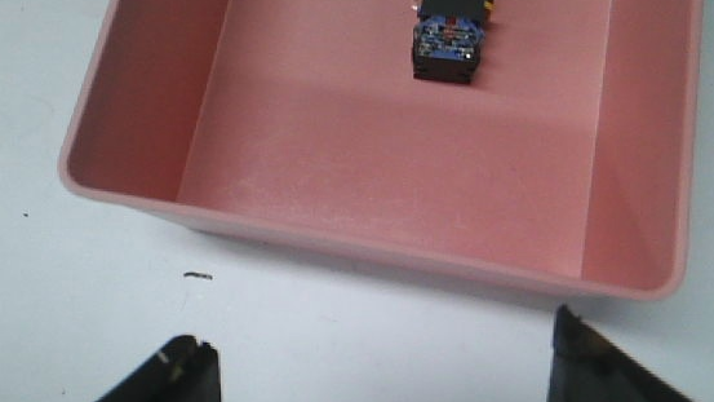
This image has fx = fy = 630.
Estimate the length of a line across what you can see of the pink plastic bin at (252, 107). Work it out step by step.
Real size ≈ 23.6 cm
Edges: (90, 66), (693, 104)
Size in pixels = √((693 − 90)² + (104 − 66)²) = 604 px
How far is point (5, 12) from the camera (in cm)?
38.4
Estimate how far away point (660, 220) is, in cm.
24.5
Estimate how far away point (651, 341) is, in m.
0.32
